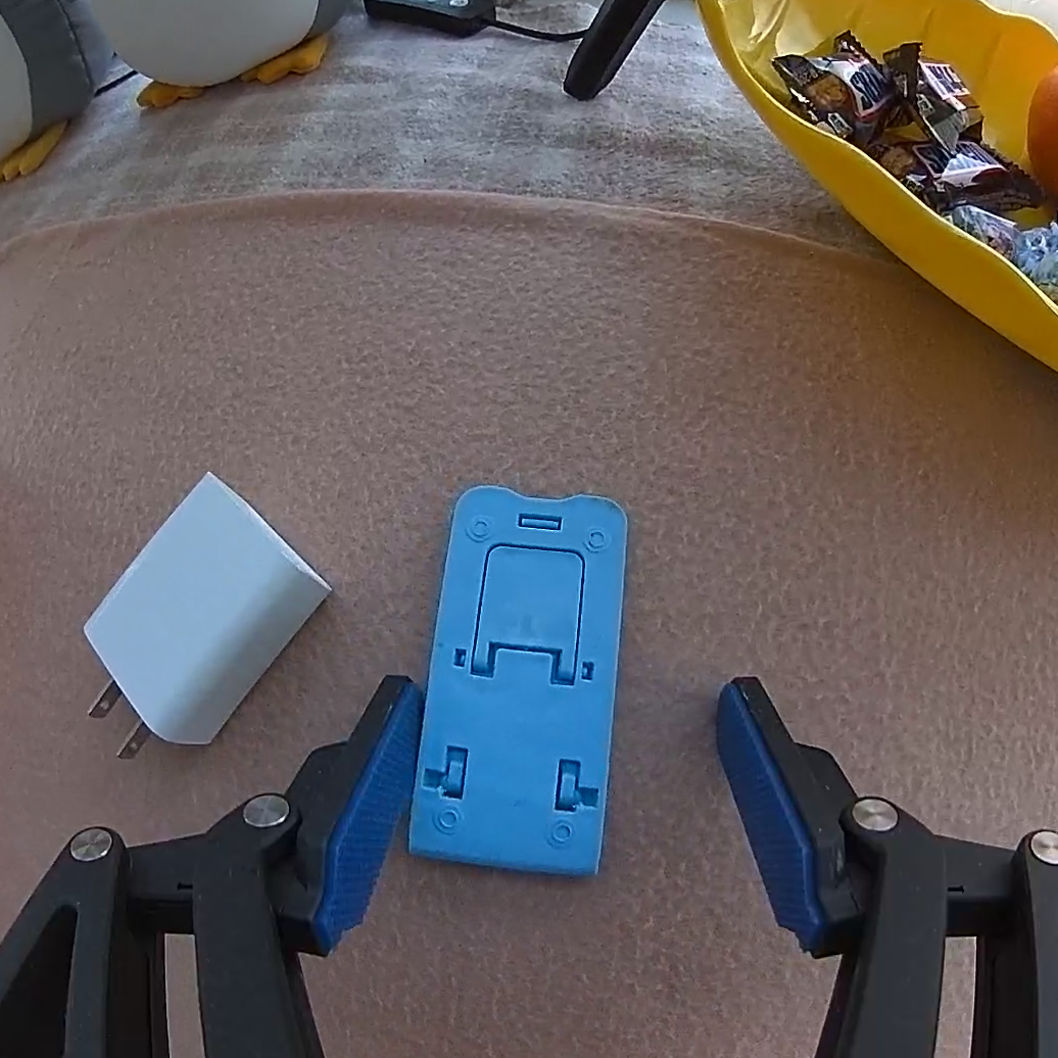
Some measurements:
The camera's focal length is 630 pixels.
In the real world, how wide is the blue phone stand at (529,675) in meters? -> 0.036
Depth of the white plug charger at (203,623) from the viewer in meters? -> 0.106
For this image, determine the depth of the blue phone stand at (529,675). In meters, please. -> 0.118
